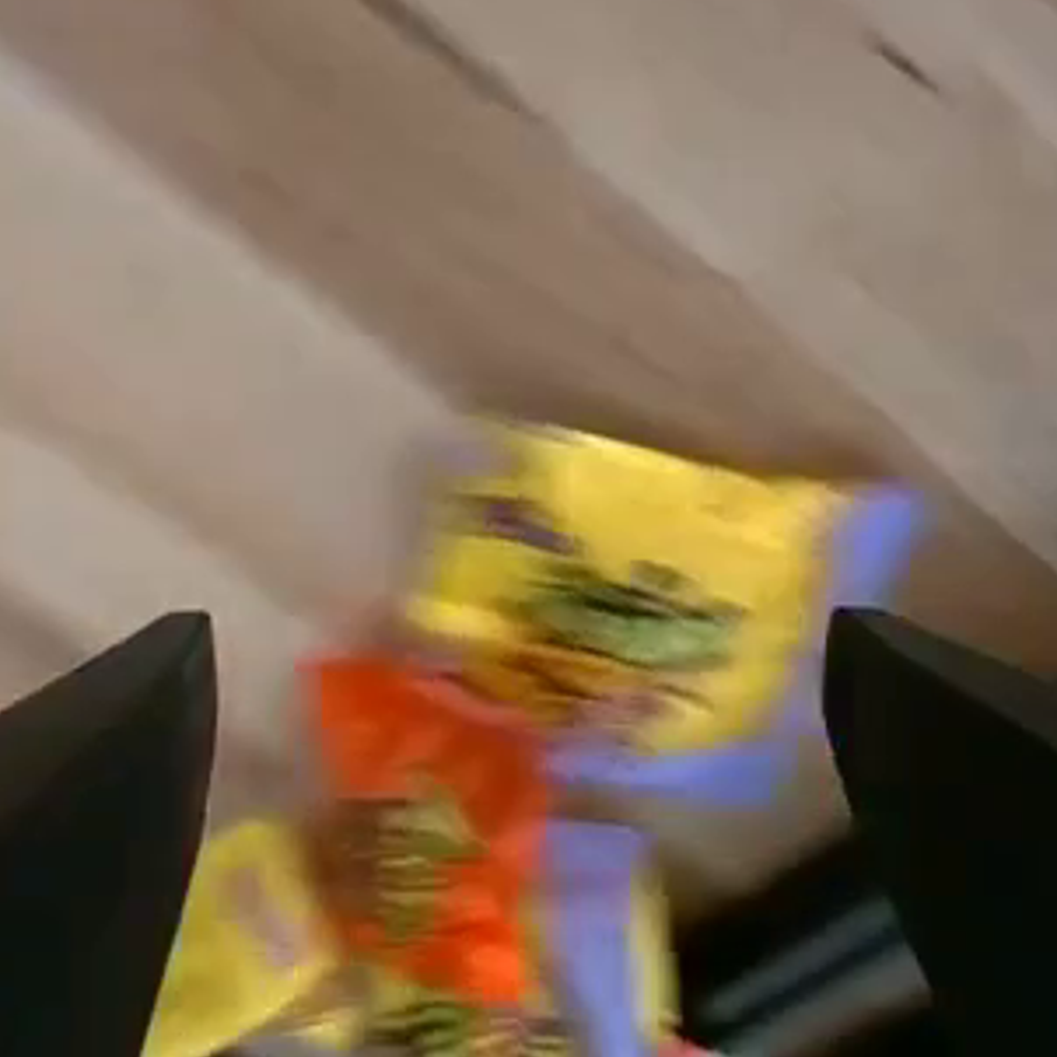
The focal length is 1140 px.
Rotating the picture 90 degrees counterclockwise, which would sit farther right, the yellow candy packet at pixel (621, 596) or the orange pack?
the orange pack
In image pixel coordinates, with x growing rightward, does the orange pack have a smaller x value than the yellow candy packet at pixel (621, 596)?
yes
If your gaze crosses the photo side to side and lands on the yellow candy packet at pixel (621, 596) earlier than the orange pack, which edge is it heading toward, left or right?
left
